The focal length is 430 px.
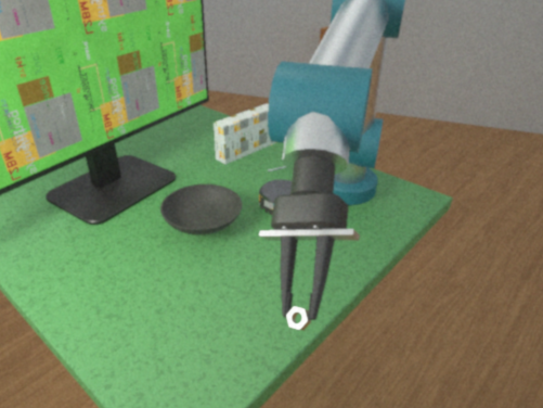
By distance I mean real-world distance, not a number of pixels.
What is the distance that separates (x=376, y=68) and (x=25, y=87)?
1.798 ft

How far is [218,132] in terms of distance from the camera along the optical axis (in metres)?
0.932

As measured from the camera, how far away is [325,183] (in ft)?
1.463

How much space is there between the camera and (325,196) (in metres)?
0.426

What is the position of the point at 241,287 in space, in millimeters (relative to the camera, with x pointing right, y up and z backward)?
(-46, -124, -645)

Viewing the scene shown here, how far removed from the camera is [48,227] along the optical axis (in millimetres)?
753

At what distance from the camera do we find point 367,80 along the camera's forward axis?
0.449 m

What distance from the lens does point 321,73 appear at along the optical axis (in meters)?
0.461

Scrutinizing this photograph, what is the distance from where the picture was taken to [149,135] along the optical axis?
1.079 metres

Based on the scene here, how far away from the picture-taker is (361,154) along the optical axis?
782mm

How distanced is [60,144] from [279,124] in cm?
45.3

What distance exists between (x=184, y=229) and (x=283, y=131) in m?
0.300

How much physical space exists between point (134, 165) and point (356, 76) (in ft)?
2.007

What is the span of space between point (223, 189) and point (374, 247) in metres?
0.292

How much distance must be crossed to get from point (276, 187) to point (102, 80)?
36.9 cm

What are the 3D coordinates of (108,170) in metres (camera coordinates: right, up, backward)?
(-0.326, 0.067, -0.849)

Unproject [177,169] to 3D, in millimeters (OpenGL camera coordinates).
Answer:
(-207, 75, -935)

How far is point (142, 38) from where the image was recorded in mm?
802
